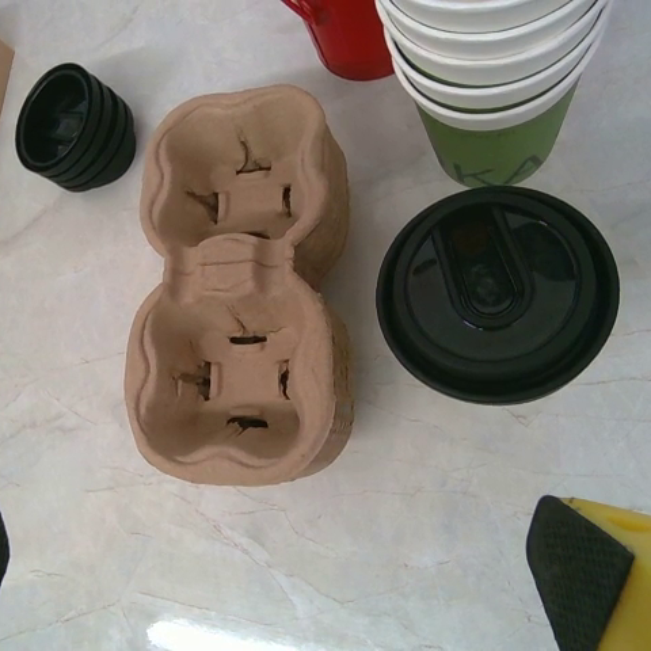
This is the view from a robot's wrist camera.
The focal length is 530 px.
> If a radar at the camera scanned the scene, which of the brown cup carrier or the black lid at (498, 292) would give the shorter echo delay?
the black lid
> To focus on the brown cup carrier instead of the black lid, should a photographer set the lens nearer or farther?
farther
> To tow the black lid over to the brown cup carrier, which way should the robot drag it, right or left?
left
> After rotating the picture half a turn, is the black lid on the left or right of the brown cup carrier?
left
